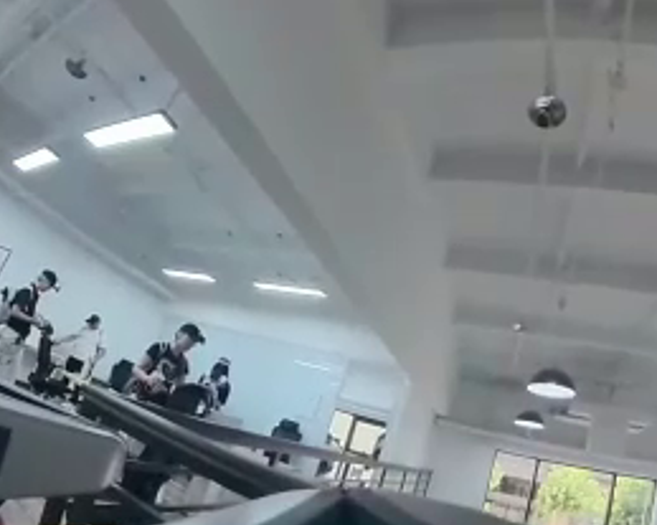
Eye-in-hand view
| point (597, 493) camera distance | 415 cm |
| point (315, 417) distance from viewpoint | 496 cm |
| point-to-point distance point (473, 313)–point (503, 308) | 44 cm |
